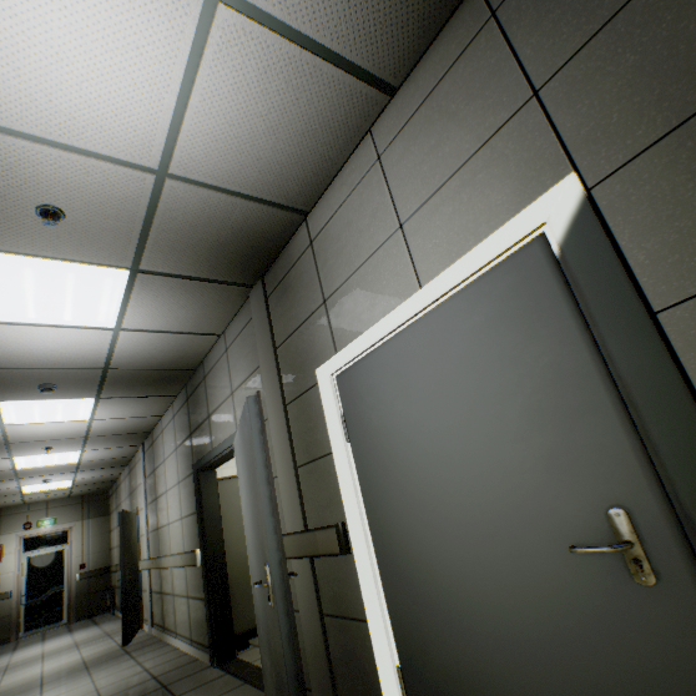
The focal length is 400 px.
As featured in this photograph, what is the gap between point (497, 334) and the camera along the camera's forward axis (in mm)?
1650

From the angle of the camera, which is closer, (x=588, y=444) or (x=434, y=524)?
(x=588, y=444)

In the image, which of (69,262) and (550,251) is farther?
(69,262)

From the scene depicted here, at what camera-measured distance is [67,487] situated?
10.3 metres

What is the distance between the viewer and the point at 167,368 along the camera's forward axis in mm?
4895

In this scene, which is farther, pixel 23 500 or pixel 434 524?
pixel 23 500

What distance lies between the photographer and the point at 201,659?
15.1 feet

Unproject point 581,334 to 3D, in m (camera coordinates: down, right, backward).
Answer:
(-0.04, 0.82, -1.38)

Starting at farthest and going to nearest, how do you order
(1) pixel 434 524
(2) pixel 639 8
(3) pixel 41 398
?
(3) pixel 41 398
(1) pixel 434 524
(2) pixel 639 8

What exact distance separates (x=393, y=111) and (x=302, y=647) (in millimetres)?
3573

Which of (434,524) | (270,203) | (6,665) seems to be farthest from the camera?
(6,665)

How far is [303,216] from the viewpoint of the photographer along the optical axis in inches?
116

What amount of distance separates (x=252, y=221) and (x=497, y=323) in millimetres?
1962

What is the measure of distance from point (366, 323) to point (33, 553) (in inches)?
534

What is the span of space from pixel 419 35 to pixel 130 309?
3.02m

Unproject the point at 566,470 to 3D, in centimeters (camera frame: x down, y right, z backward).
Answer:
(44, 78, -140)

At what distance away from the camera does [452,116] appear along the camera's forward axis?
1.91 meters

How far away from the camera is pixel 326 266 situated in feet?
9.03

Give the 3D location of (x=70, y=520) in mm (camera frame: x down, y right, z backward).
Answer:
(5024, -8036, -11575)

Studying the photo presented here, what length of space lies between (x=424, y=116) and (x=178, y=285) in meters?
2.34

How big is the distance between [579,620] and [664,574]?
1.16 ft

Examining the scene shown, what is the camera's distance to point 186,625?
5198mm

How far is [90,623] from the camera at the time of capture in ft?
32.4
